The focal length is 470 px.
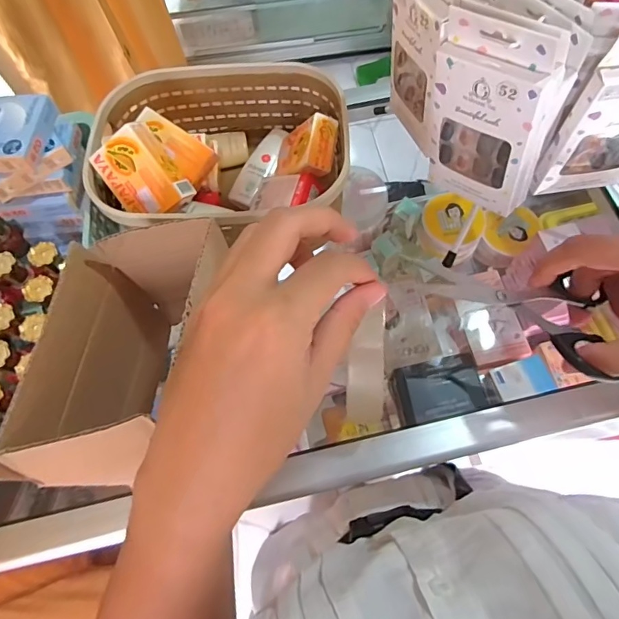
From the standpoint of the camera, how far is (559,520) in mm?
266

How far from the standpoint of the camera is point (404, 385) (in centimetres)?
53.1

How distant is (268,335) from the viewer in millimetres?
197

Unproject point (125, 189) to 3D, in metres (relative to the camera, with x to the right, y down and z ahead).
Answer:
(-0.150, -0.101, 0.376)

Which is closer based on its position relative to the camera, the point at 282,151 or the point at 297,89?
the point at 297,89

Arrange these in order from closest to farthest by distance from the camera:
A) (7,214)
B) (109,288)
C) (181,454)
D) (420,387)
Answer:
1. (181,454)
2. (109,288)
3. (7,214)
4. (420,387)

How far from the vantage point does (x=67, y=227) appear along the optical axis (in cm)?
42.3

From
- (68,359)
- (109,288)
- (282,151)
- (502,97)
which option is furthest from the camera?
(282,151)

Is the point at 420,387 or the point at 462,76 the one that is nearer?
the point at 462,76

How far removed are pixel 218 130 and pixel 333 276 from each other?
33.1 centimetres

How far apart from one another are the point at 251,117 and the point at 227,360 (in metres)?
0.340

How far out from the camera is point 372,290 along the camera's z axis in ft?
0.808

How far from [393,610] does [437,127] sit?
0.935ft

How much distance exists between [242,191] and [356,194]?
0.613 feet

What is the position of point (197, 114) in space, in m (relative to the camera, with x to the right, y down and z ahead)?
(-0.114, -0.199, 0.452)

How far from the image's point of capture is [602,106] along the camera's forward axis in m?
0.261

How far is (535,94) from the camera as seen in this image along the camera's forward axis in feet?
0.799

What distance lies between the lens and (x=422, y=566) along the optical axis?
0.923ft

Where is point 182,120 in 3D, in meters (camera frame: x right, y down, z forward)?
(-0.130, -0.195, 0.456)

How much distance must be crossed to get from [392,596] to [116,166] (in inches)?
13.48

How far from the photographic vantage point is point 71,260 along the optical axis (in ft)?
0.925

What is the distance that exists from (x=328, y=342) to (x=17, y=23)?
0.999 meters

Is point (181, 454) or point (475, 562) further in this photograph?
point (475, 562)
